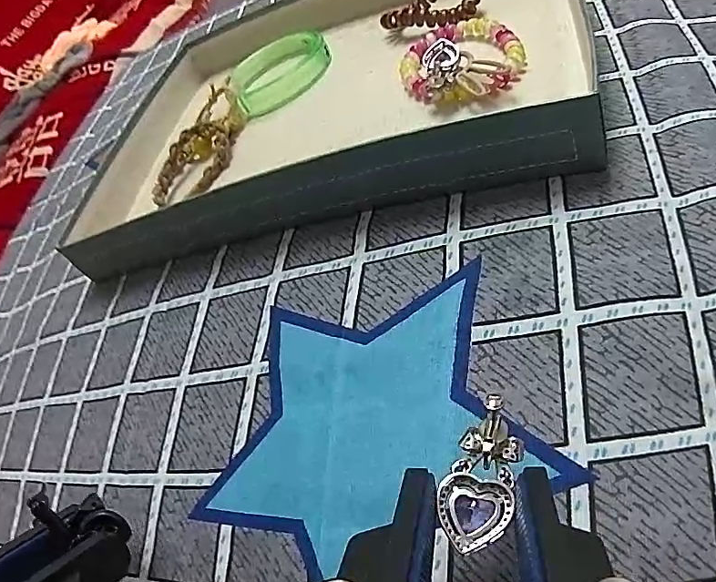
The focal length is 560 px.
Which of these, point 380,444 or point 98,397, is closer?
point 380,444

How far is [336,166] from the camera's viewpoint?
0.215 meters

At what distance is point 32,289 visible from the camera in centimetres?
37.4

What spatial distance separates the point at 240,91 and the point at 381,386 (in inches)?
8.97

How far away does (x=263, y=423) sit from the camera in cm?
19.8

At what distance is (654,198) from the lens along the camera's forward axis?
0.579ft

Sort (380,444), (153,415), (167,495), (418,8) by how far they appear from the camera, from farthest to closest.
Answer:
(418,8)
(153,415)
(167,495)
(380,444)

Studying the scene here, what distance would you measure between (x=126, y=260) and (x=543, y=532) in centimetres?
26.8

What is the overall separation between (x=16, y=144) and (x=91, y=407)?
114.1cm

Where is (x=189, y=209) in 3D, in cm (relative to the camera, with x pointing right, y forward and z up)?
(-7.8, 24.8, 3.8)

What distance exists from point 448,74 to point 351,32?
0.137m

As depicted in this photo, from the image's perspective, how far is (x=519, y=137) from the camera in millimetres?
190

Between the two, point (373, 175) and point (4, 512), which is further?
point (4, 512)

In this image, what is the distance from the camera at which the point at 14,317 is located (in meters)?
0.368

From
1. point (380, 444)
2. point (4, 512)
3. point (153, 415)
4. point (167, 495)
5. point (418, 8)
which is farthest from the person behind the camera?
point (418, 8)

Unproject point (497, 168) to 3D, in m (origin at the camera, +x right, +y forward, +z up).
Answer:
(0.051, 0.204, 0.047)

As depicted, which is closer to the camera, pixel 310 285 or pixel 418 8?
pixel 310 285

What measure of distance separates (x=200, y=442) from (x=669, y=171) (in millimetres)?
206

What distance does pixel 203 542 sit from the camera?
0.594 feet

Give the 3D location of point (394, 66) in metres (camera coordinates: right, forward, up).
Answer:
(0.016, 0.297, 0.126)

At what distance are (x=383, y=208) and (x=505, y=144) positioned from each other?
6.2cm

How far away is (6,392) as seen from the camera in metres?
0.315

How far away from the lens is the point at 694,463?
12.3 cm
